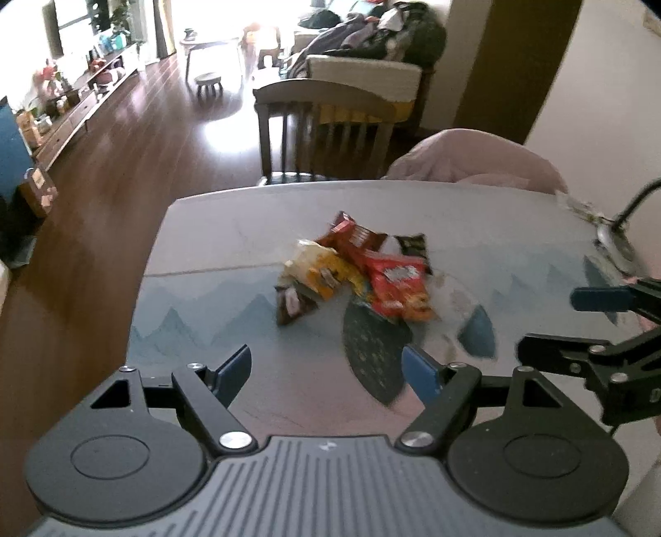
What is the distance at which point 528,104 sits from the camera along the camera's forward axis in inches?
71.31

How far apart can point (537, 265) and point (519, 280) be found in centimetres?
8.1

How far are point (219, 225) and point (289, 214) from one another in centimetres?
12.4

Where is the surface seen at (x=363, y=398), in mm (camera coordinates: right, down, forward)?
(46, 156, 373)

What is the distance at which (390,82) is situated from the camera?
1.630 meters

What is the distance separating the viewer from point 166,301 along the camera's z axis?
1.382ft

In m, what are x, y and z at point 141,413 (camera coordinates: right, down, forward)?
(-0.048, 0.035, 0.063)

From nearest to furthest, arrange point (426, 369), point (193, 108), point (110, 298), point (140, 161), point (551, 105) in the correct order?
1. point (426, 369)
2. point (551, 105)
3. point (110, 298)
4. point (140, 161)
5. point (193, 108)

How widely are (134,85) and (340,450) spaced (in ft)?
13.820

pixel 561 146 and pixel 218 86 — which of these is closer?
pixel 561 146

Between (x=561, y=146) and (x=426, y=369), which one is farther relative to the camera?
(x=561, y=146)

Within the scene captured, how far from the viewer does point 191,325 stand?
40.6cm

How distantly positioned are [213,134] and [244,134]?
0.243 meters

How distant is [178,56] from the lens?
3249 millimetres

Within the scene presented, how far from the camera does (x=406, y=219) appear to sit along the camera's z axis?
0.555 metres

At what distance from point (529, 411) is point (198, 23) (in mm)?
4574

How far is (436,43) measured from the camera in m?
1.472

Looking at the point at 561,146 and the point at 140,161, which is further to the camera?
the point at 140,161

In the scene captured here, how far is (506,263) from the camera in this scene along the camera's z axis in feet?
1.710

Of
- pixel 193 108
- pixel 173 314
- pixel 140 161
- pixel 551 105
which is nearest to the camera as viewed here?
pixel 173 314

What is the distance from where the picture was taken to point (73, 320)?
44.61 inches

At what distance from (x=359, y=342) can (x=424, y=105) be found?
203.7 centimetres

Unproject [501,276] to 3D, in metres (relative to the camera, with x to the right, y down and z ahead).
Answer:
(0.319, 0.002, 0.503)
